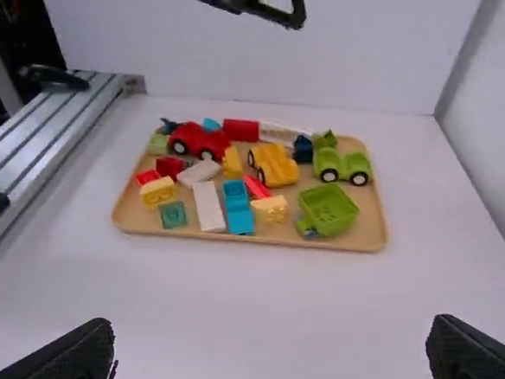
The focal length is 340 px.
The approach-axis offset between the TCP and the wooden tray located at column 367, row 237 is 33.7 cm.
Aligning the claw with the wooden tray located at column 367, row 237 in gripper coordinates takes 13.1 cm right and 16.4 cm down.
